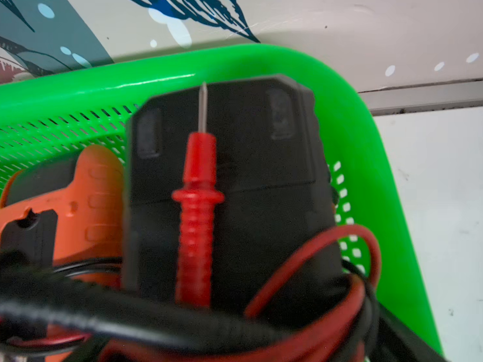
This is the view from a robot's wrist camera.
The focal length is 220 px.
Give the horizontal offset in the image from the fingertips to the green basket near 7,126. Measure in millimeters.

left: 165 millimeters

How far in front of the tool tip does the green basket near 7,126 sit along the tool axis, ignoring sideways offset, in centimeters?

8.3 centimeters

